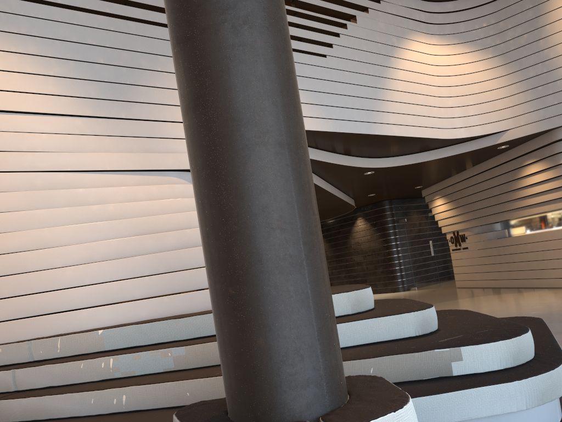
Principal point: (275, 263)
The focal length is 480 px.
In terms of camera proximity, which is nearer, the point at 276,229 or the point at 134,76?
the point at 276,229

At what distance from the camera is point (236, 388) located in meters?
1.39

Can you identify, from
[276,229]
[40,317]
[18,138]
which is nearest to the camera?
[276,229]

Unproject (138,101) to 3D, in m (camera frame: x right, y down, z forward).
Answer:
(-1.40, -1.65, 4.94)

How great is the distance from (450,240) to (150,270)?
10.1 metres

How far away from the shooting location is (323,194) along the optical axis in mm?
9799

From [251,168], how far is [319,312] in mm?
448

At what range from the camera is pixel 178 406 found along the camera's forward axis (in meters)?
3.05

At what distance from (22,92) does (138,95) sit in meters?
1.08

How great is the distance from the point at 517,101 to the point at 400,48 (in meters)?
2.20

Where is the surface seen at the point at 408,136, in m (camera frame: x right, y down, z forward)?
(2.07, -1.97, 7.52)

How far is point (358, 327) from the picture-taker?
317 cm

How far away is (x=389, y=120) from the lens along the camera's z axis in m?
7.28

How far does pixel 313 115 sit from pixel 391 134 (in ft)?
5.01

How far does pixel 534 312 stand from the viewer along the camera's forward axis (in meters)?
6.79

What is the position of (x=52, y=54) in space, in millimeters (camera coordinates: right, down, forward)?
(-2067, -1938, 4498)

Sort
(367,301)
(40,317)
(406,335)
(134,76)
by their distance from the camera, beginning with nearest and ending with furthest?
(406,335)
(367,301)
(40,317)
(134,76)

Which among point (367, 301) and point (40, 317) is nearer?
point (367, 301)

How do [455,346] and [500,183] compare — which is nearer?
[455,346]

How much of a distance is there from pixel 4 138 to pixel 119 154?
3.23ft

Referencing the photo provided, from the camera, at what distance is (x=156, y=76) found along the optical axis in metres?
5.09

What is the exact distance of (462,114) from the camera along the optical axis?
8.24 metres

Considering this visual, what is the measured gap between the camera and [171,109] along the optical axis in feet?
16.9
